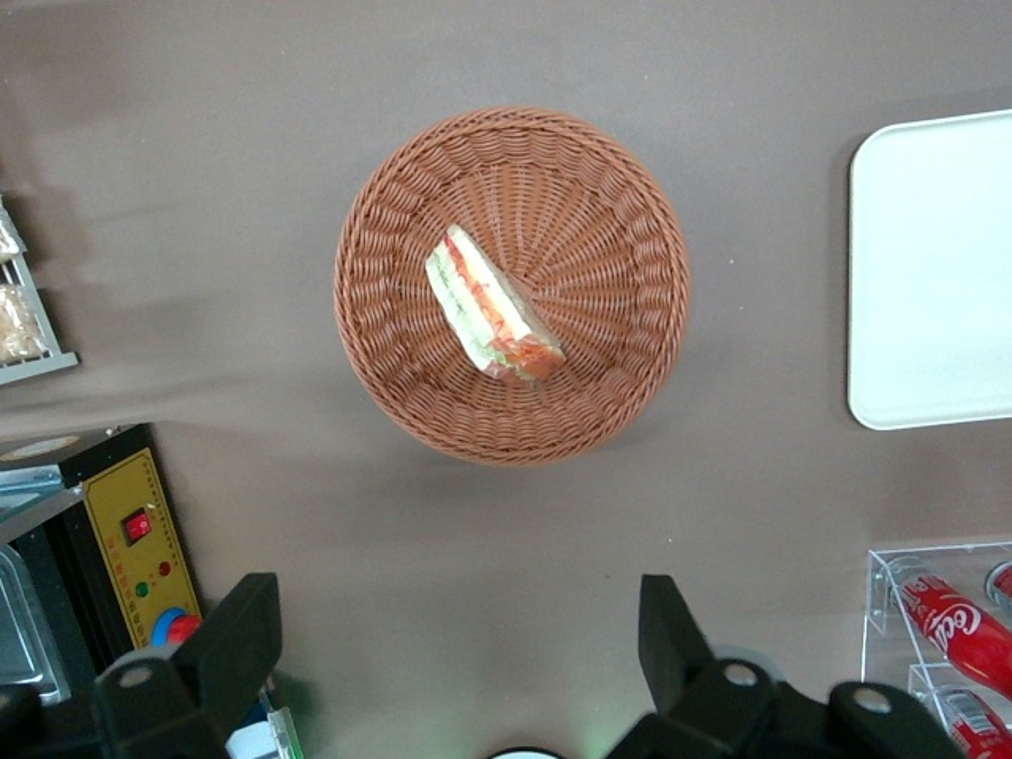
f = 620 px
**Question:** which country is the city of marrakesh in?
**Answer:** marrakesh is in morocco.

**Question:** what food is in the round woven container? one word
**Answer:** sandwich

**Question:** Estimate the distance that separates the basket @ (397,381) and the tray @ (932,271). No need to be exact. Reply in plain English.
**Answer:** roughly 48 centimetres

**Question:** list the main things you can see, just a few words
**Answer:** wicker basket, sandwich, white tray, red bottles, black and yellow appliance, wrapped items on a rack

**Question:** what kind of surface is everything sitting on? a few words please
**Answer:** a plain grey tabletop

